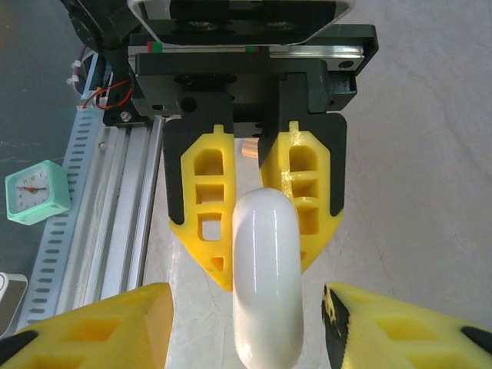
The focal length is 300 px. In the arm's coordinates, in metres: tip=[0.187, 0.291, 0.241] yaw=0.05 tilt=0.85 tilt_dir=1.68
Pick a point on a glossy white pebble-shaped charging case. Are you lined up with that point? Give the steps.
Glossy white pebble-shaped charging case: pixel (265, 269)
Spot straight below the gripper: (247, 299)
Offset right in the picture: about 0.005 m
Offset up in the picture: about 0.009 m
Picture right, in the arm's axes = (cos(yaw), sin(yaw)) = (cos(0.05), sin(0.05)) = (0.999, 0.050)
Picture up, in the arm's axes = (-sin(yaw), cos(yaw)) = (-0.050, 0.999)
Move = offset right * picture right + offset up * picture up = 0.005 * (0.999, 0.050) + 0.009 * (-0.050, 0.999) = (0.005, 0.009) m
New position = tip + move = (0.187, 0.291) + (0.005, 0.009) = (0.192, 0.300) m
Distance to move = sqrt(0.005^2 + 0.009^2) = 0.010 m
Lined up (within 0.02 m)? 0.010 < 0.02, so yes
